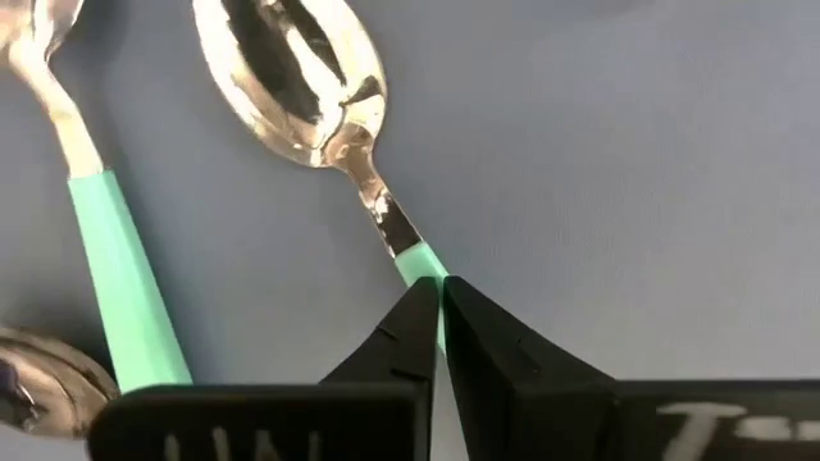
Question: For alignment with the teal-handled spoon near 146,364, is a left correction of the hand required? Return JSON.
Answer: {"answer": true}

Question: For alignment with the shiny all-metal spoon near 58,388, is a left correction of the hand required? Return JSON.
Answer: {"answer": true}

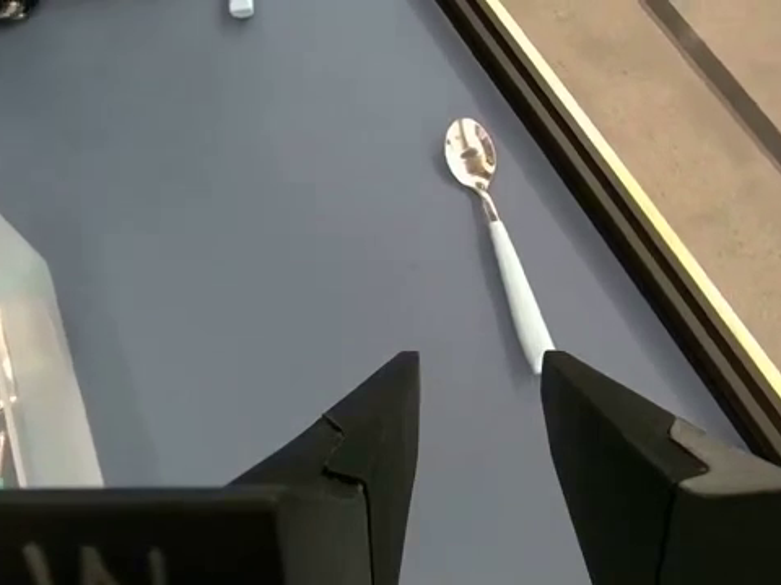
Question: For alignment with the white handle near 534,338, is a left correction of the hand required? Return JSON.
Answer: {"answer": false}

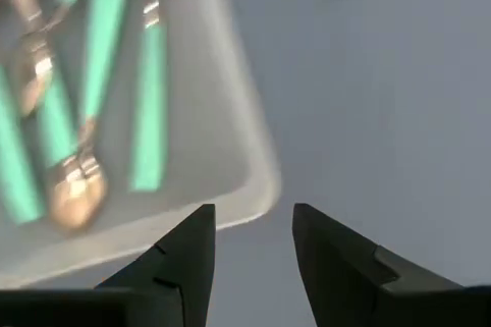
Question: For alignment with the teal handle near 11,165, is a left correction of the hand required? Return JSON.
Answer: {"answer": true}

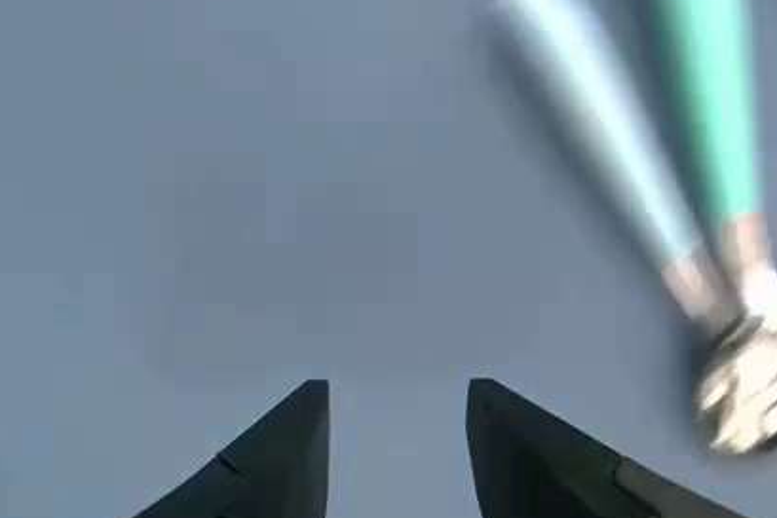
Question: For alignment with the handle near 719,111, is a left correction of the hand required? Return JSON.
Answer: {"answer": false}

